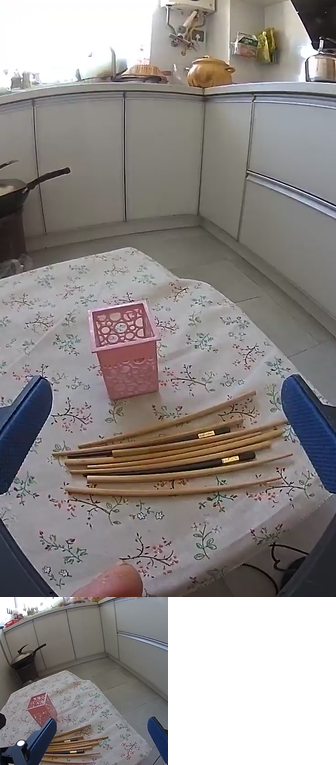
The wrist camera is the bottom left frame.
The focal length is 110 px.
the surface at <24, 753> depth (from camera)	6.1 cm
direct distance the dark bin at <25, 661>–the pink perforated holder at <42, 709>	86.9 cm
nearer the camera, the surface at <81, 638> or the dark bin at <25, 661>	the dark bin at <25, 661>
